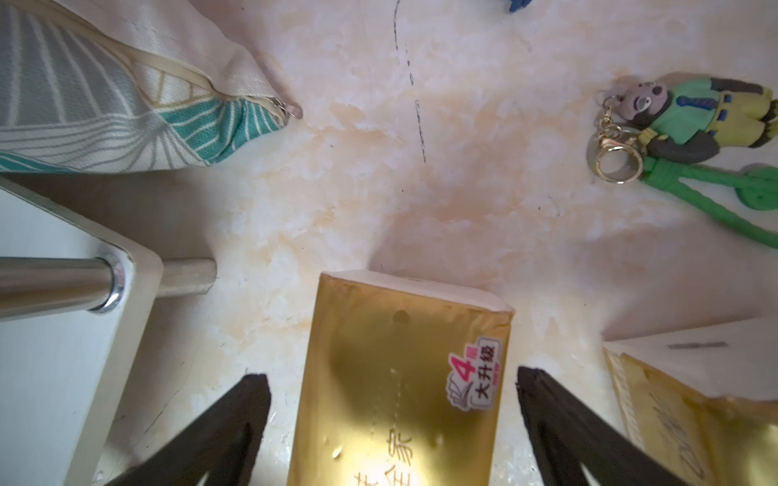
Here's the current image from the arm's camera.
Along the hand's own axes, what displacement gets it to the shiny soft gold tissue pack seen at (406, 358)?
Answer:
About 0.5cm right, 0.1cm up and 1.3cm forward.
